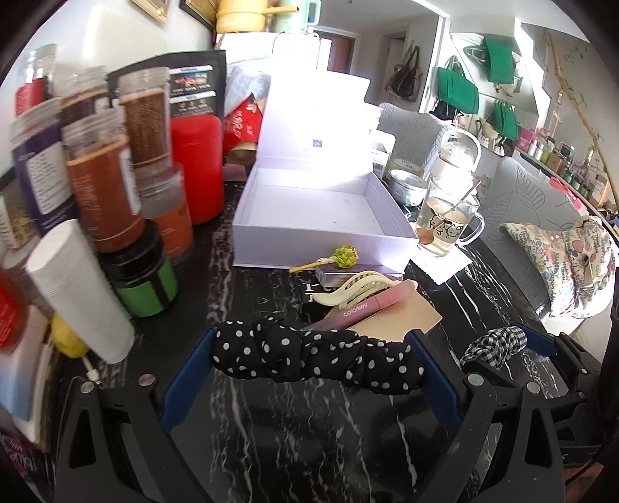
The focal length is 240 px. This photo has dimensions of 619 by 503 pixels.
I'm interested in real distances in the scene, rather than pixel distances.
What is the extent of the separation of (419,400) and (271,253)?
0.724ft

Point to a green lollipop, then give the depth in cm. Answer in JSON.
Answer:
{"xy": [345, 257], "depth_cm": 24.7}

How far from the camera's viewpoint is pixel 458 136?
1.65 m

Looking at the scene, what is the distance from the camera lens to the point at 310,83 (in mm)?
430

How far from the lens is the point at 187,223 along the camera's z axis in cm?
25.7

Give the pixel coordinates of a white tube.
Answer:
(77, 286)

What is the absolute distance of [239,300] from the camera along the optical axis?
0.24m

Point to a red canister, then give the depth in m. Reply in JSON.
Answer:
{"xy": [197, 170], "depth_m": 0.268}

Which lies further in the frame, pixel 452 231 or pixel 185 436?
pixel 452 231

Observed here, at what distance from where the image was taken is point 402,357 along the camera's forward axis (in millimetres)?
84

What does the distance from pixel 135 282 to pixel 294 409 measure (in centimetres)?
17.5

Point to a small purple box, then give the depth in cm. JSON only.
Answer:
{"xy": [337, 274], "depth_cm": 23.5}

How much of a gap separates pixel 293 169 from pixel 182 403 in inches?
16.28

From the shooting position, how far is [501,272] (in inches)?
13.70

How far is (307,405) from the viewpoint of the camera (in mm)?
171

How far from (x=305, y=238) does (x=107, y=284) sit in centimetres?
20.7

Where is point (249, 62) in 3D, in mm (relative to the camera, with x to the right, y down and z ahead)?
(-159, -537, 458)

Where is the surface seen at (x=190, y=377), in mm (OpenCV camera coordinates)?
(-46, 45, 77)

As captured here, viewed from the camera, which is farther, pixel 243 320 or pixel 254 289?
pixel 254 289

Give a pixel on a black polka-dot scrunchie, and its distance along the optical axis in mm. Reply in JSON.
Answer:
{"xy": [294, 354], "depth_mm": 85}

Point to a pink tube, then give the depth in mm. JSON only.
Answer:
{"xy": [371, 305], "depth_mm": 205}

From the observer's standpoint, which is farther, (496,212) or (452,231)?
(496,212)

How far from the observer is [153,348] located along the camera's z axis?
180 mm
